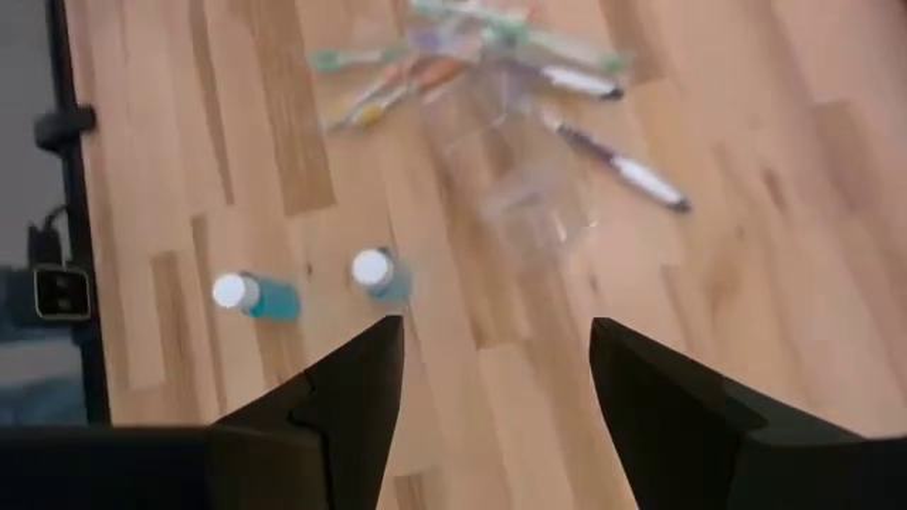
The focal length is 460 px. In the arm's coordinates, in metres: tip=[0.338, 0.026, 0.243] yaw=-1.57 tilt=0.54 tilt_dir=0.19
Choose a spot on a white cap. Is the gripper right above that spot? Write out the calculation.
White cap: at (237, 292)
Spot straight below the gripper: (505, 337)
Gap right in the image ≈ -0.174 m
Gap up in the image ≈ 0.028 m
Image right, in the arm's axes = (cos(yaw), sin(yaw)) = (cos(-1.57), sin(-1.57)) = (0.001, -1.000)
Image up, in the arm's axes = (-sin(yaw), cos(yaw)) = (1.000, 0.001)
Move = gap right * image right + gap up * image up = -0.174 * (0.001, -1.000) + 0.028 * (1.000, 0.001) = (0.028, 0.174) m
New position = tip + move = (0.338, 0.026) + (0.028, 0.174) = (0.366, 0.200) m
Distance to move = sqrt(0.028^2 + 0.174^2) = 0.176 m
Lined up (within 0.02 m)? 0.176 >= 0.02, so no
